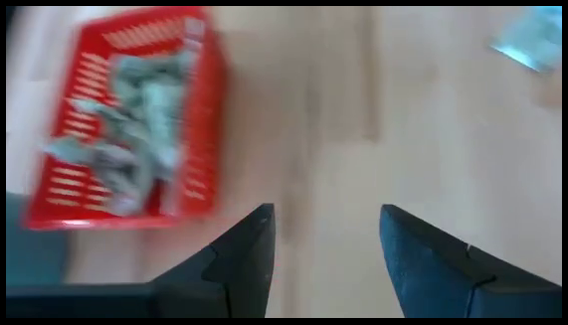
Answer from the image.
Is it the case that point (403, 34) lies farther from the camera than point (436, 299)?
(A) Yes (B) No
A
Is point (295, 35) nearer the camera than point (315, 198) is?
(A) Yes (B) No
B
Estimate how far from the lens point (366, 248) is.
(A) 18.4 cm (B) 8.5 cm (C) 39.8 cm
A
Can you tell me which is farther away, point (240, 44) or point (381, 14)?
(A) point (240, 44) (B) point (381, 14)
A
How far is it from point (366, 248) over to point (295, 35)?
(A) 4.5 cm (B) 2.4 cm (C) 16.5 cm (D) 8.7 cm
C
